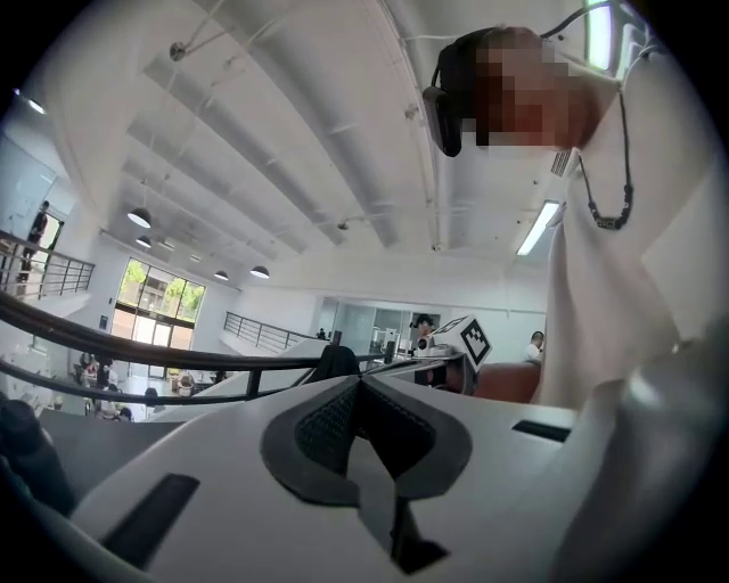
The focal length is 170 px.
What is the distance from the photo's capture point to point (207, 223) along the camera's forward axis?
355.8 cm

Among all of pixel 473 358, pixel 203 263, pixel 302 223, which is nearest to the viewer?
pixel 473 358

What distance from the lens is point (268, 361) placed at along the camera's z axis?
2.945 ft

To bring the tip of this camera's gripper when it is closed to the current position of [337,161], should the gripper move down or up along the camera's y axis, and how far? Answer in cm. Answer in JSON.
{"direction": "up", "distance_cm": 188.5}

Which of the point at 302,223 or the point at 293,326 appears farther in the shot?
the point at 293,326

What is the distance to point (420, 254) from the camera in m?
3.839

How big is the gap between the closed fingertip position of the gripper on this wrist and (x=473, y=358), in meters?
0.195

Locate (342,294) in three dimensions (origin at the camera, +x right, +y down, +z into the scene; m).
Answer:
(-0.495, 0.090, 4.348)

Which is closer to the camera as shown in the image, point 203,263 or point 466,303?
point 466,303

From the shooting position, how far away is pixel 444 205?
2347mm

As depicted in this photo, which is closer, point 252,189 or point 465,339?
point 465,339

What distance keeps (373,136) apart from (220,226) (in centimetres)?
457.2

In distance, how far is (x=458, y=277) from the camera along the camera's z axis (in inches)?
132.39

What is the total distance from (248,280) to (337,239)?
3.997 m

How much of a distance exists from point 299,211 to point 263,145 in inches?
60.81

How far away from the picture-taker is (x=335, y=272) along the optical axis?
458.1 centimetres

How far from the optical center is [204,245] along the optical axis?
14.745 ft

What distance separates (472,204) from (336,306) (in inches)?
171.53

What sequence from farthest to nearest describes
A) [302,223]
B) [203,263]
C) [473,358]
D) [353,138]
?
[203,263] > [302,223] > [353,138] > [473,358]

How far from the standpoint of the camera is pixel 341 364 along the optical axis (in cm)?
117.0

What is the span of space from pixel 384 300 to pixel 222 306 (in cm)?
582.2

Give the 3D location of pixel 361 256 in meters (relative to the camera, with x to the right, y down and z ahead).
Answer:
(-0.001, -0.893, 4.430)

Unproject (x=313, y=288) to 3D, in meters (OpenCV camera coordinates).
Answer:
(-1.331, -0.060, 4.676)

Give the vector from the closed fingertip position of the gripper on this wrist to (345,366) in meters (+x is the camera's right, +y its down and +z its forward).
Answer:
(-0.127, 0.508, 1.104)

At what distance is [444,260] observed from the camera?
11.716 feet

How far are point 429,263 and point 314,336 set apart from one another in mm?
3631

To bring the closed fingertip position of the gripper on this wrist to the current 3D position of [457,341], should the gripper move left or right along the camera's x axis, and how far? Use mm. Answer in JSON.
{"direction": "right", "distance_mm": 134}
